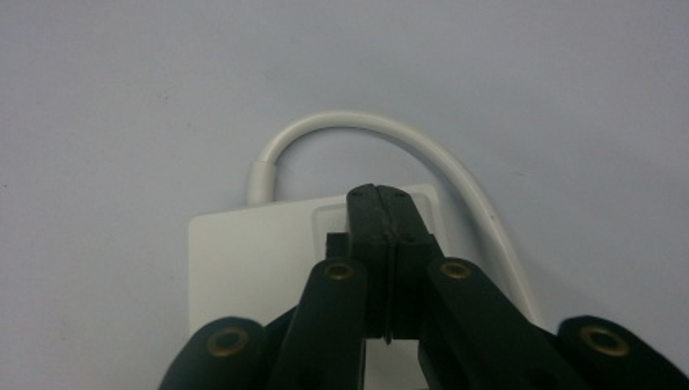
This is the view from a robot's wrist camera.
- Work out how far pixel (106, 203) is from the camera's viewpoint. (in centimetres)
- 15.0 centimetres.
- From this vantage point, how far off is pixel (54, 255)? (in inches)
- 5.7 inches.
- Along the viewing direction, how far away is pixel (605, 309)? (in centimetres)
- 12.3 centimetres.
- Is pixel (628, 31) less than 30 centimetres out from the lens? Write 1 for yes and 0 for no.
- 1
